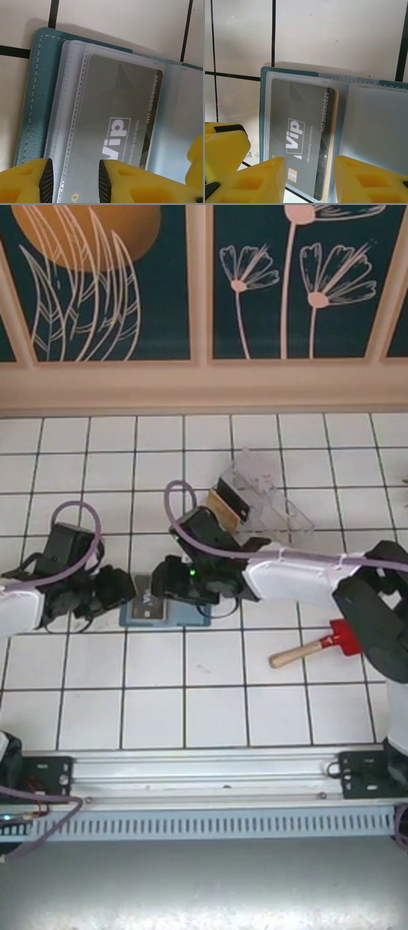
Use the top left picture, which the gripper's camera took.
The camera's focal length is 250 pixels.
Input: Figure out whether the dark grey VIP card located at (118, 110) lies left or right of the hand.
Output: Right
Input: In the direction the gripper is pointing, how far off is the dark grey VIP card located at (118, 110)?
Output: Approximately 38mm
